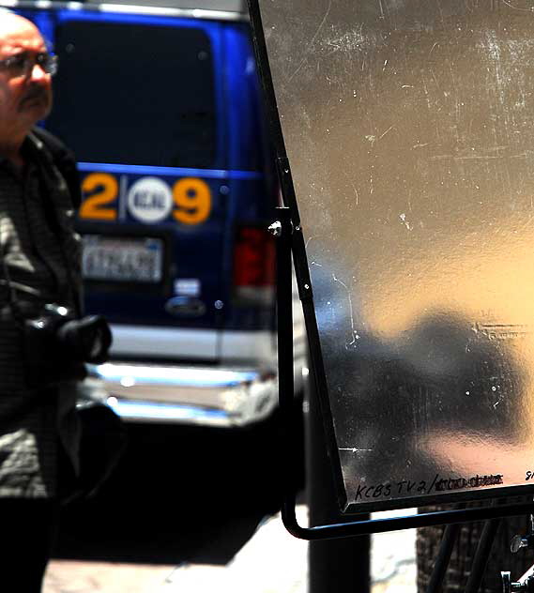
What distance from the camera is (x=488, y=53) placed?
11.3ft

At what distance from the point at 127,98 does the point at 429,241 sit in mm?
7147

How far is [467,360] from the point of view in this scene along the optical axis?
343cm

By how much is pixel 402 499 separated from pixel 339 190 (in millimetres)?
459

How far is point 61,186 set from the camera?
5752 mm

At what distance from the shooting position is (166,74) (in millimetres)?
10441

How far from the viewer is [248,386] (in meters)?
10.1

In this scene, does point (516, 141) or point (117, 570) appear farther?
point (117, 570)

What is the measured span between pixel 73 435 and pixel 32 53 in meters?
0.90

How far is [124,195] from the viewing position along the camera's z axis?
10.3 m

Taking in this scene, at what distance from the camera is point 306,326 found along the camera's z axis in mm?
3268

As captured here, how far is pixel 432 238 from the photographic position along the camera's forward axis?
3.38 m

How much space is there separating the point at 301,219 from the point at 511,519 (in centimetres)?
288

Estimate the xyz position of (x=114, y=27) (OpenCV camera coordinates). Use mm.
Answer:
(-690, -1213, 10506)

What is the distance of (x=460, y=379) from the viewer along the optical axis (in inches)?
134

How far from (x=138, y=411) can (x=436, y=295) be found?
6.67 m

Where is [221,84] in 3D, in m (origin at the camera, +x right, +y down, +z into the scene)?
(-0.21, -0.97, 10.67)

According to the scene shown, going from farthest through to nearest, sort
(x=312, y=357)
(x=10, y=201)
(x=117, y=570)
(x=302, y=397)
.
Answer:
(x=302, y=397), (x=117, y=570), (x=10, y=201), (x=312, y=357)

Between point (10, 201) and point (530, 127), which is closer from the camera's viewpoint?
point (530, 127)

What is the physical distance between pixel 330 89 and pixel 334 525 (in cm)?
62

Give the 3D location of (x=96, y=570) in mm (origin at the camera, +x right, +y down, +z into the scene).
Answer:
(-694, 1112, 9464)

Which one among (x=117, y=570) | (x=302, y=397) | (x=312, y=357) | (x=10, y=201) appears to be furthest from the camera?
(x=302, y=397)

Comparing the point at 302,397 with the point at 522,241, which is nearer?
the point at 522,241
